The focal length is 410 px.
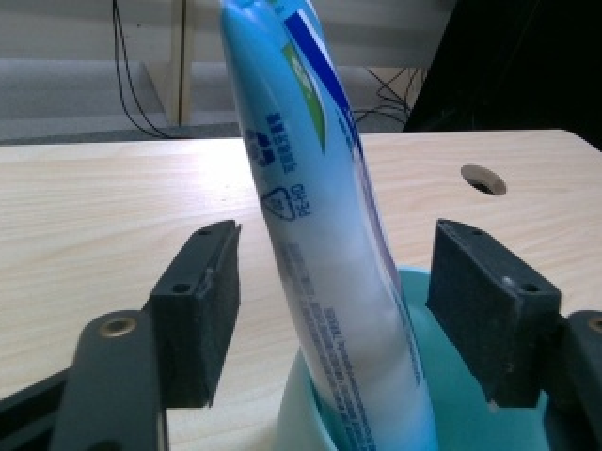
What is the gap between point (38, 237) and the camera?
0.803 feet

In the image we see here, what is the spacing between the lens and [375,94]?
6.945 ft

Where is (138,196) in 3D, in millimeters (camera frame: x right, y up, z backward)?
(-116, 21, -289)

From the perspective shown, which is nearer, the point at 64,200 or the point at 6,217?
the point at 6,217

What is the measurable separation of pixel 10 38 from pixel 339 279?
136.7 centimetres

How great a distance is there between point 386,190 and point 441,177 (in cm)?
7.4

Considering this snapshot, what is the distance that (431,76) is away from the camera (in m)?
1.35

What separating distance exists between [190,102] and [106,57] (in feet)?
1.06

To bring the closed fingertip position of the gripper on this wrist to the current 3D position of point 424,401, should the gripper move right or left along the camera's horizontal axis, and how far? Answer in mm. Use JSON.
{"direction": "right", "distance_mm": 21}

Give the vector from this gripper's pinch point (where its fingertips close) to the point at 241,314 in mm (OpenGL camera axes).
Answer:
(-43, -45, -127)

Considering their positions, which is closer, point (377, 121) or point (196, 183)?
point (196, 183)

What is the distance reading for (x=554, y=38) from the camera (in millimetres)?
1198

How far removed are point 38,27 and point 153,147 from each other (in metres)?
1.06

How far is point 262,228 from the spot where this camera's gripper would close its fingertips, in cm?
18.7

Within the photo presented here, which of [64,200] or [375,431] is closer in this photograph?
[375,431]

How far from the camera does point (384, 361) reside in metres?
0.10

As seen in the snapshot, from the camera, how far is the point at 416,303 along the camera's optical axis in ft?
0.54

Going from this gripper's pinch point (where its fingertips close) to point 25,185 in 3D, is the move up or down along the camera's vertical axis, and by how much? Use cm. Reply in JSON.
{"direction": "up", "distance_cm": 3.5}

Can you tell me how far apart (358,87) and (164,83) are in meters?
1.05

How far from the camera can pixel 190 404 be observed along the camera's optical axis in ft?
0.24

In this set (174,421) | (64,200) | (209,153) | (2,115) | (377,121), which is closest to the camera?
(174,421)

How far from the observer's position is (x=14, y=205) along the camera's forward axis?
0.845 ft

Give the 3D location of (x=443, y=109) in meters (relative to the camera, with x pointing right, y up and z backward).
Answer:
(0.507, 0.413, -1.461)

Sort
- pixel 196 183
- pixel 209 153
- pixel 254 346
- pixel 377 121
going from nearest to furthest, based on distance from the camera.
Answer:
pixel 254 346, pixel 196 183, pixel 209 153, pixel 377 121

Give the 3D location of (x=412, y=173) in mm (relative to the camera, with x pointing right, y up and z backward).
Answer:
(108, 50, -398)

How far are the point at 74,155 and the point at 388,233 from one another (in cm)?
24.8

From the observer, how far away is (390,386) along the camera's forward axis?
0.10m
